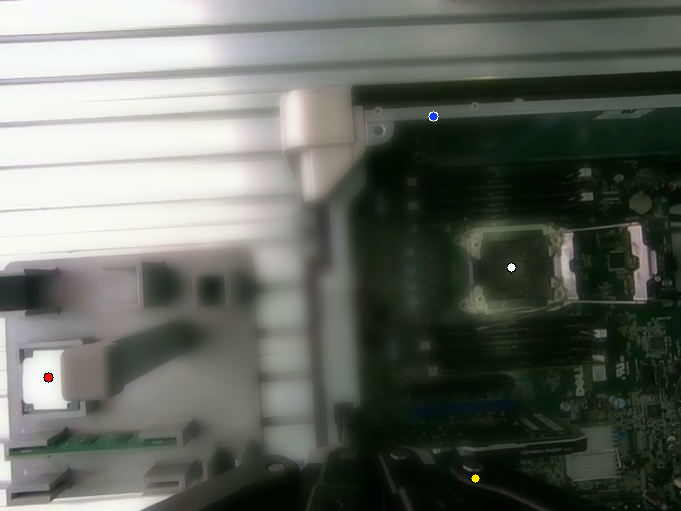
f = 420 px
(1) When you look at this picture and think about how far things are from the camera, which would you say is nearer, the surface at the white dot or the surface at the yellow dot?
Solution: Closer: the surface at the yellow dot
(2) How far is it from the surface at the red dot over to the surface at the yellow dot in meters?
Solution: I get 0.376 m.
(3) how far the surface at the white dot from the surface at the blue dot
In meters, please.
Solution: About 0.194 m apart.
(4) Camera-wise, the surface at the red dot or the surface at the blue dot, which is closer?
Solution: I'd say the surface at the blue dot.
